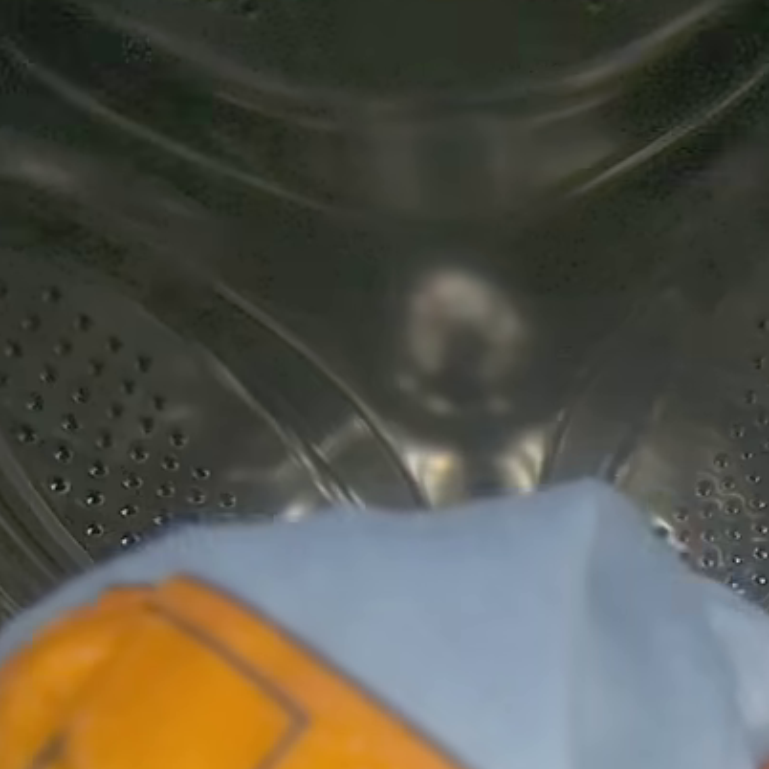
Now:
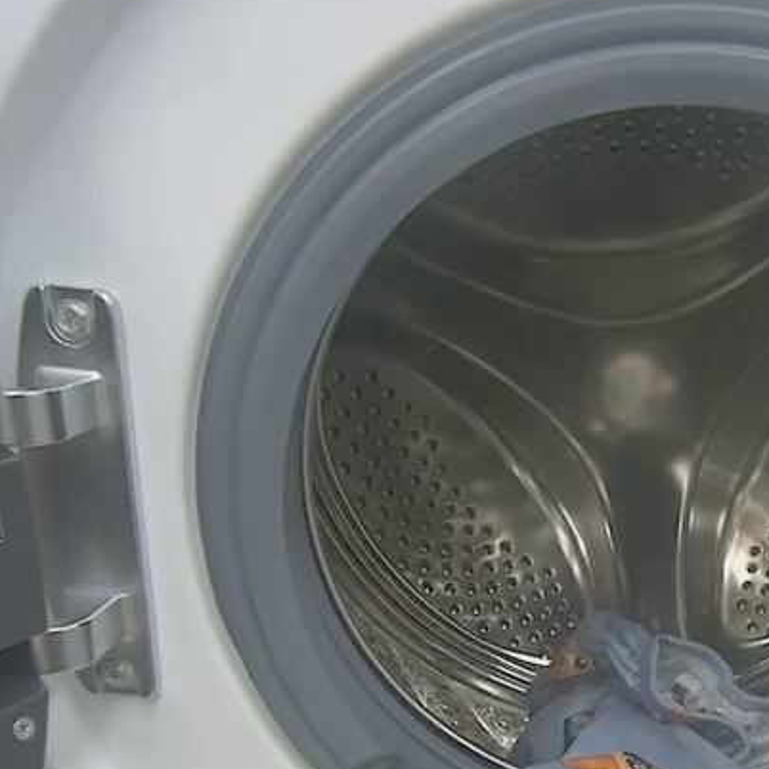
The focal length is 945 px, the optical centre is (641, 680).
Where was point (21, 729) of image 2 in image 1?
out of view
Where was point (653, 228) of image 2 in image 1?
[484, 79]
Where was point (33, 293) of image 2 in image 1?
out of view
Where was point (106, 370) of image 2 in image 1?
out of view
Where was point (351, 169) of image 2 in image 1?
out of view
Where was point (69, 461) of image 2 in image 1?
out of view
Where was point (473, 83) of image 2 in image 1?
out of view
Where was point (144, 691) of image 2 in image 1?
out of view
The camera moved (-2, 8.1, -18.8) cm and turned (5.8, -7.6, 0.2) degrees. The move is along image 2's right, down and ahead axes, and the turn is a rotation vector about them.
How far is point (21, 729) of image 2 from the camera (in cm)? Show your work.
In image 1: out of view, so can't triangulate
Estimated depth: about 28.5 cm
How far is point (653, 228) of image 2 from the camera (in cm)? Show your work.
In image 1: (484, 79)
Lens distortion: too large to triangulate
Estimated depth: about 59.4 cm
